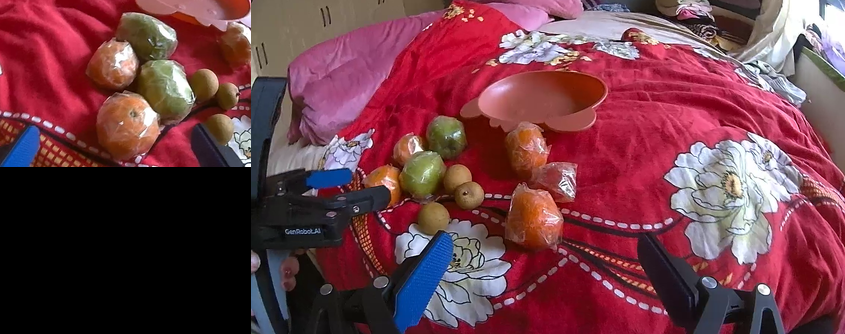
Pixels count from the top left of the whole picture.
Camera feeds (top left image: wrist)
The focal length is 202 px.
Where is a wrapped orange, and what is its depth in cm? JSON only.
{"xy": [128, 125], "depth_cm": 11.3}
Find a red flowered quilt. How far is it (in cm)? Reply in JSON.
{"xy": [35, 1], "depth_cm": 22.7}
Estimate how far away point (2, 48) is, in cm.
16.5
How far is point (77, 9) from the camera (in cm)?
21.9
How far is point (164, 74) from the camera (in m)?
0.14
